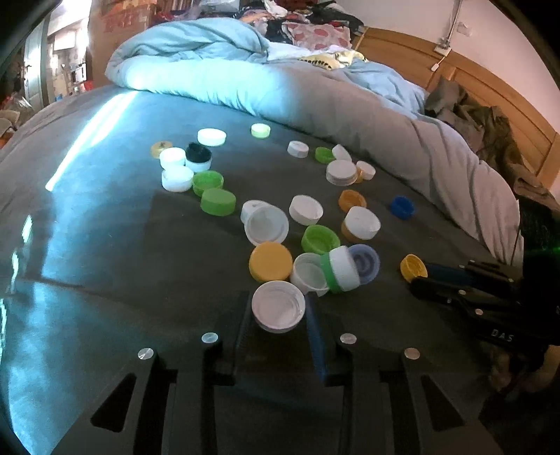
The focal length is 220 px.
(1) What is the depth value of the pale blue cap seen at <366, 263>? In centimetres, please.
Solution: 15.0 cm.
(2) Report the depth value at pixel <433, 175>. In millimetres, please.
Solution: 254 mm.
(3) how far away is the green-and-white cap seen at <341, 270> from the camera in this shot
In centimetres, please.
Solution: 13.0 cm.
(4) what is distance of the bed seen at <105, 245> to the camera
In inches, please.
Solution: 5.0 in.
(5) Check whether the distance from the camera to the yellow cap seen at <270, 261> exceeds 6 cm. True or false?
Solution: True.
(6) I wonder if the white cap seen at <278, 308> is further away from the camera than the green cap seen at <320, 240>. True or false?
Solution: False.
